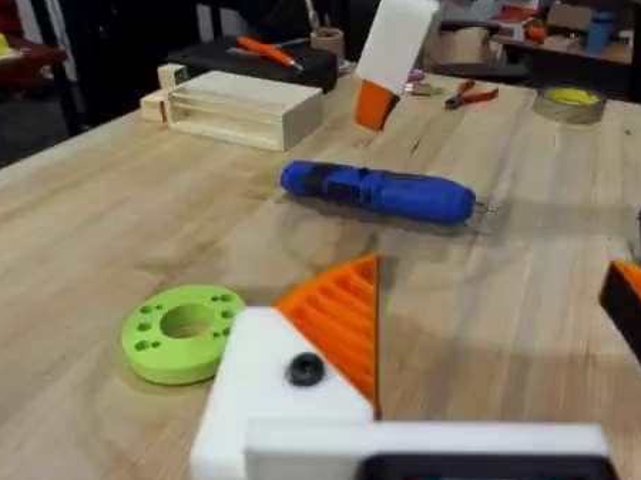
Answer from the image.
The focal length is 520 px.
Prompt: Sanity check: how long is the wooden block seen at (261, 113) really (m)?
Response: 0.210

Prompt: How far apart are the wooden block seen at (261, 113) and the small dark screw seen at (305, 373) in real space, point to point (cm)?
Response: 58.3

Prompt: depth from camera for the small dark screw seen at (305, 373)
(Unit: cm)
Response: 13.0

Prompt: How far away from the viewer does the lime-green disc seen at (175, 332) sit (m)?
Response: 0.389

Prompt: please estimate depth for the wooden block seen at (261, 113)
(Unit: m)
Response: 0.666

